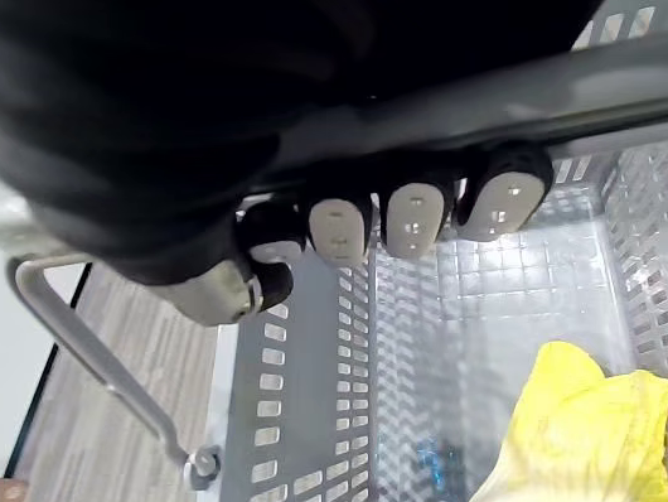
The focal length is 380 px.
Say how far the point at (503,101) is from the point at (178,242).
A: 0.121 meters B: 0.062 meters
B
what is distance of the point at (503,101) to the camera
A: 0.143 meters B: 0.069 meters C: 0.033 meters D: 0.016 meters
B
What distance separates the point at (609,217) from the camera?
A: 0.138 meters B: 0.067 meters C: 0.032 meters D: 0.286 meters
D
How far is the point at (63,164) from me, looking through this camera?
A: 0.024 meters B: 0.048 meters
B
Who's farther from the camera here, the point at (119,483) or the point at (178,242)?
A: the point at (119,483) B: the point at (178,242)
A
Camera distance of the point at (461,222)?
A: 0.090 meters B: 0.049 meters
A
